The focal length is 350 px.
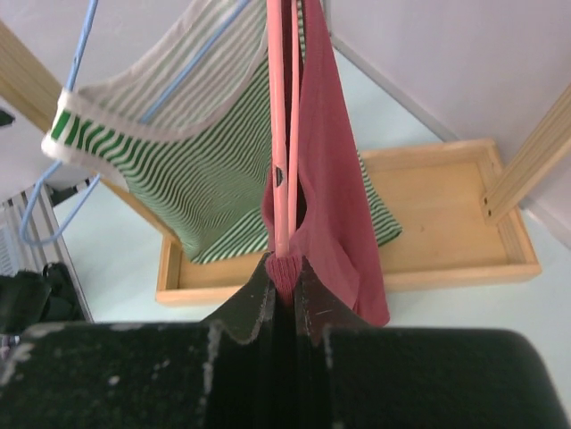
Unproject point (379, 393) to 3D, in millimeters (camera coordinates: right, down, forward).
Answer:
(8, 15, 30)

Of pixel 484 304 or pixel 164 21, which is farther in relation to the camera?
pixel 164 21

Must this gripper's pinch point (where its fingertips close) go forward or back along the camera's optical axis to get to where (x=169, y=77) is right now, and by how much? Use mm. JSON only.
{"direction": "forward", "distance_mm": 141}

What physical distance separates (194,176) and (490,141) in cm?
49.2

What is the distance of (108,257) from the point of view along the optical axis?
0.641 meters

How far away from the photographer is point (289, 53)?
0.377 feet

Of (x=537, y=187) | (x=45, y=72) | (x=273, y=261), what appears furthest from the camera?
(x=537, y=187)

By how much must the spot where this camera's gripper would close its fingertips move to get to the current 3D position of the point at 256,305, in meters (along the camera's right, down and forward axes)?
(-0.007, 0.005, -0.062)

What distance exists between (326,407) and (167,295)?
21.50 inches

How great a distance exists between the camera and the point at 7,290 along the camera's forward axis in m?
0.476

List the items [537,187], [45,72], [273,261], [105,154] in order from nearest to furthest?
[273,261], [105,154], [45,72], [537,187]

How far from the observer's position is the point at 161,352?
33 mm

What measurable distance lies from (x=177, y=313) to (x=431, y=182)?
1.608 feet

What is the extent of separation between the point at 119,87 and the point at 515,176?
1.589 ft

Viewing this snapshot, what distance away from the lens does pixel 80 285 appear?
0.624 metres

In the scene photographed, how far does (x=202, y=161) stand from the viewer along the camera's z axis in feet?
1.244

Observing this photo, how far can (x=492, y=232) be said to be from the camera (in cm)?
56.0

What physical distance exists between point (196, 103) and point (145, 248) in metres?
0.397

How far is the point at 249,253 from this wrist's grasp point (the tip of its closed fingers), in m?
0.440

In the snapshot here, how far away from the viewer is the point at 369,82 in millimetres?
742

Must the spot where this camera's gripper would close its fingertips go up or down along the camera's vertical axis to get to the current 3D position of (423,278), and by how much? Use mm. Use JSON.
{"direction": "down", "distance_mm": 72}

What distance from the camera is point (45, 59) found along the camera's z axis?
574mm

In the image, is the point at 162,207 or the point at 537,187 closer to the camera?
the point at 162,207

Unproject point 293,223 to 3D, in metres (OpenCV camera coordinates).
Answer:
(0.001, 0.002, 0.114)

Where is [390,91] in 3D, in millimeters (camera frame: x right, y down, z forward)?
(211, -262, 728)

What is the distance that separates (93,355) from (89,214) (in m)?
0.758

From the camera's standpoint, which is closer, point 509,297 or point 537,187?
point 509,297
